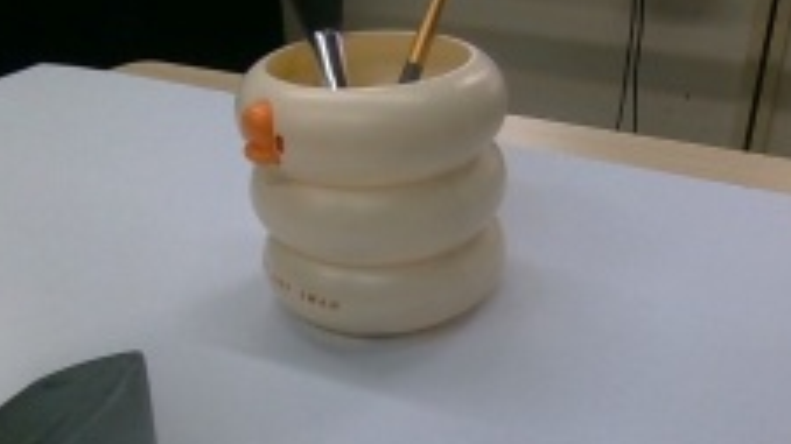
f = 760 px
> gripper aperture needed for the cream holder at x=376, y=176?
9.4 cm
